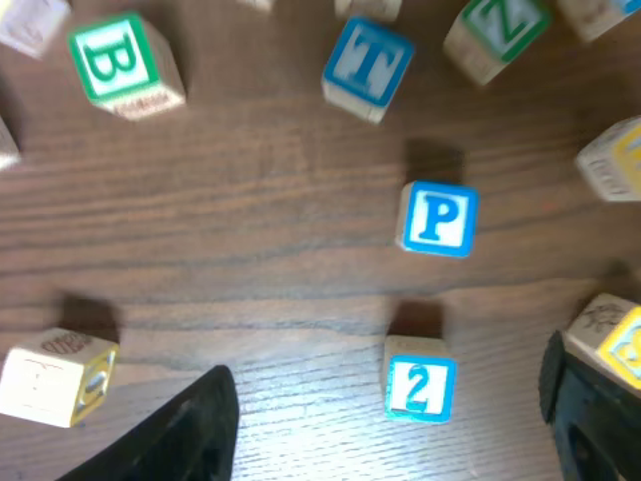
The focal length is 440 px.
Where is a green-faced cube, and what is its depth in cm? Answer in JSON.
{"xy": [498, 26], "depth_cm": 18.3}
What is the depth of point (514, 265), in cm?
22.1
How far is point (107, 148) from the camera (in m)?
0.203
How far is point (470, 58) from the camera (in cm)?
20.0
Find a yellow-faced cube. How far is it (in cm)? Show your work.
Position in the image: (59, 365)
Edges: (45, 422), (68, 330)
Apparent size = sqrt((68 - 45)^2 + (422 - 330)^2) = 95 px
True size: about 4.0 cm
Depth = focal length * true size / apparent size = 440 * 4.0 / 95 = 18.5 cm
